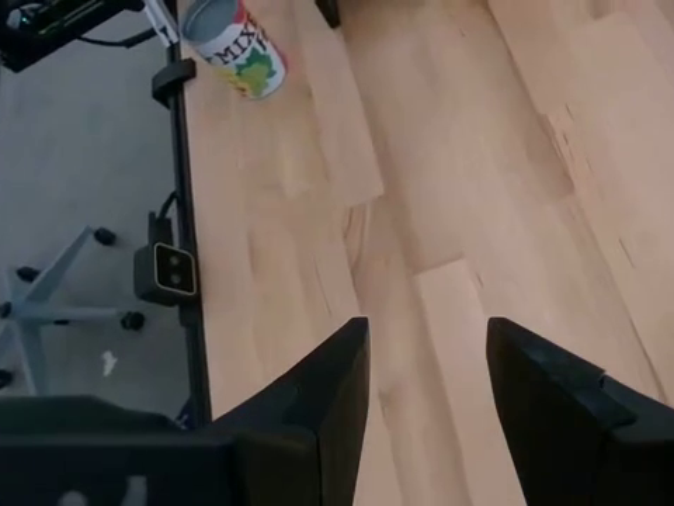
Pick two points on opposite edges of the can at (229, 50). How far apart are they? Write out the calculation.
True size ≈ 5.6 cm
Edges: (211, 64), (260, 28)
Size in the image = √((260 - 211)² + (64 - 28)²) = 61 px
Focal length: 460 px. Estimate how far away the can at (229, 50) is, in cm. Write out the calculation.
Depth = focal length × true size / size in the image = 460 × 5.6 / 61 = 42.2 cm
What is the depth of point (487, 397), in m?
0.32
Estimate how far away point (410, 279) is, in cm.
36.1
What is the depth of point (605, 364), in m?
0.30
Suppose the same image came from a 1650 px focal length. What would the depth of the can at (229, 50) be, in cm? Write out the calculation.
Depth = focal length × true size / size in the image = 1650 × 5.6 / 61 = 151.5 cm
